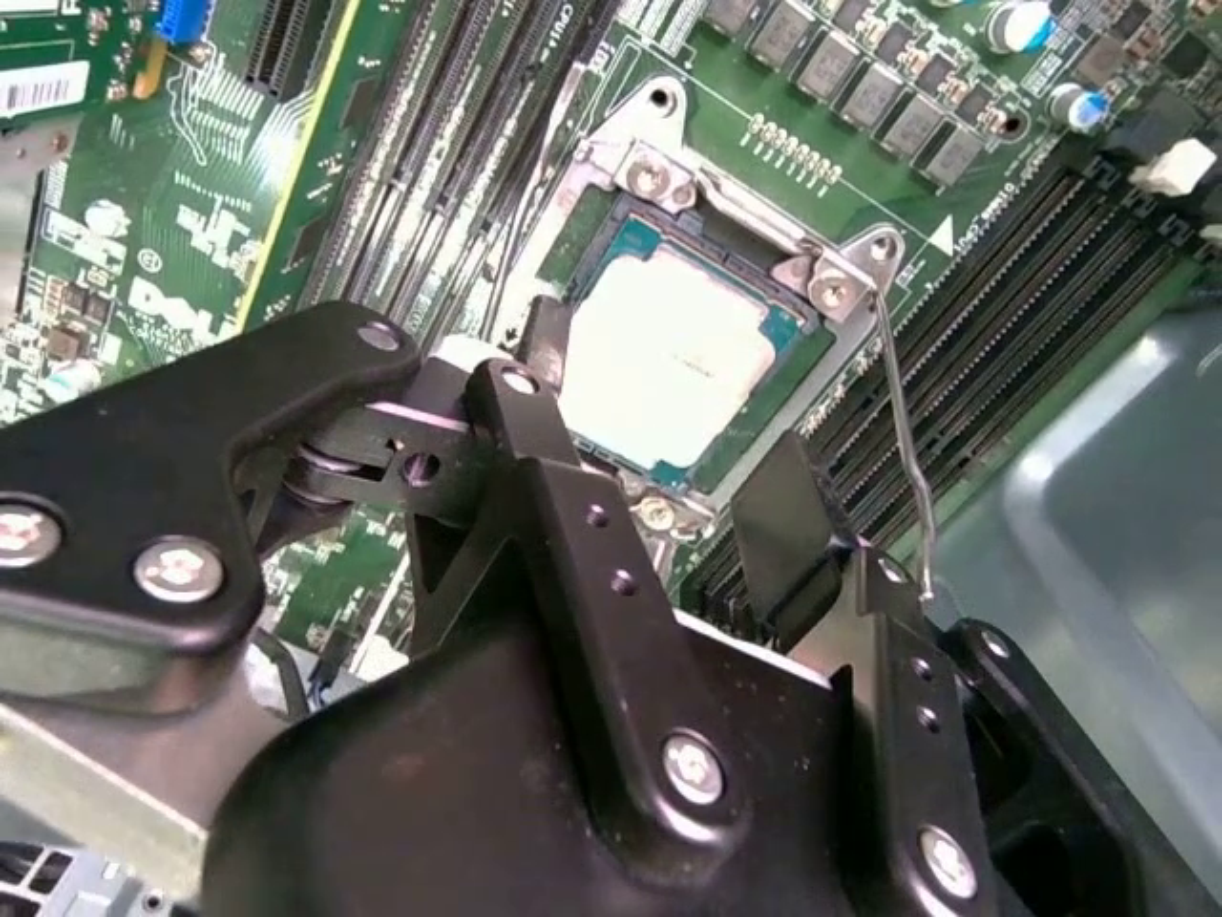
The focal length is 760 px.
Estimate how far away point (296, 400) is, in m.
0.08
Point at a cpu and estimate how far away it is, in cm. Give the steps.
Location: (678, 365)
Opposite edges: (602, 451), (726, 254)
Size in pixels = √((726 - 602)² + (451 - 254)²) = 233 px
Physical size ≈ 5.4 cm
Distance = focal length × physical size / size in pixels = 760 × 5.4 / 233 = 17.6 cm
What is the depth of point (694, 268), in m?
0.16
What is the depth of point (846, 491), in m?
0.19
